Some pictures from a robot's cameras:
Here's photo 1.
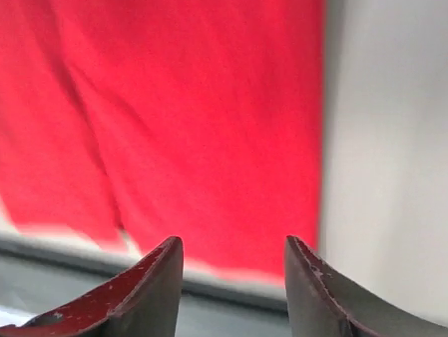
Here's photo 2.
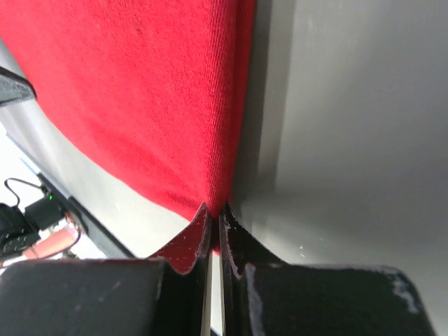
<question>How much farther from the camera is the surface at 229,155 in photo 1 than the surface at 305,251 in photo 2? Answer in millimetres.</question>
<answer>89 mm</answer>
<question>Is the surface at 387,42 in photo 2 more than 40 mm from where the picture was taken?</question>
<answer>yes</answer>
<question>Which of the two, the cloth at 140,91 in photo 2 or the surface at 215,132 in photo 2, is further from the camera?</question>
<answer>the cloth at 140,91 in photo 2</answer>
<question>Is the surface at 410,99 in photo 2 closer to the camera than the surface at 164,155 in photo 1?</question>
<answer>yes</answer>
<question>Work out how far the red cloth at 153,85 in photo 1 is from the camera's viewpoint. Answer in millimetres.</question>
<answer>205 mm</answer>
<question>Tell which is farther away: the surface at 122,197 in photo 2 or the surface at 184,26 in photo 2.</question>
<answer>the surface at 122,197 in photo 2</answer>
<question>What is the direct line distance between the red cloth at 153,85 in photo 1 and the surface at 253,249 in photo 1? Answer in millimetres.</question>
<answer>123 mm</answer>
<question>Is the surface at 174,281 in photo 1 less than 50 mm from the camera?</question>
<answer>no</answer>
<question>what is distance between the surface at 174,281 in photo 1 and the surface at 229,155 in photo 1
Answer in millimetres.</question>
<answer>107 mm</answer>
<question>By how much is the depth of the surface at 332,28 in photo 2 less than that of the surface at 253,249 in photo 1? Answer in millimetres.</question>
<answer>187 mm</answer>
